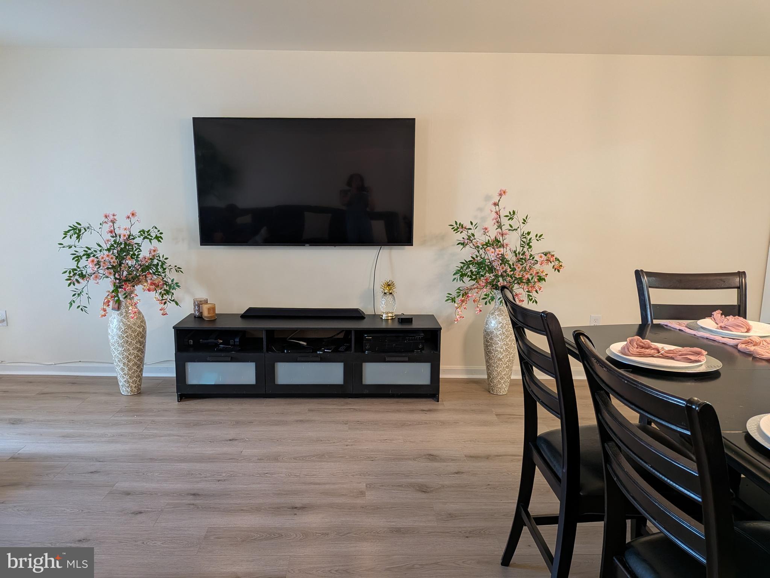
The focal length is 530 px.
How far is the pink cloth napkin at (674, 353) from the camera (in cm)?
163.0
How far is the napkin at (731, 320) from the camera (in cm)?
200.3
